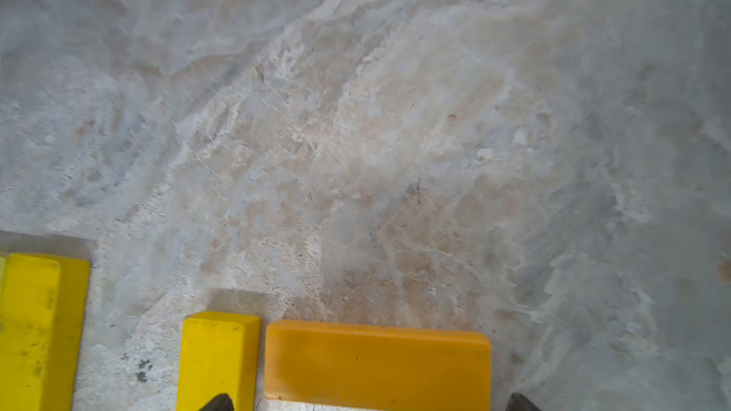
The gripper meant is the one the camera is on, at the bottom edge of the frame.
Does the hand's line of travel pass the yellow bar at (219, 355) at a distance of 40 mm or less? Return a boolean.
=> False
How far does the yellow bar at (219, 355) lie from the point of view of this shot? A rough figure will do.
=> 120 mm.
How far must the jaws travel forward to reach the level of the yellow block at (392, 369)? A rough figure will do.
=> 17 mm.
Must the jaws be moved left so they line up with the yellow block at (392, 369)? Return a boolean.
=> False
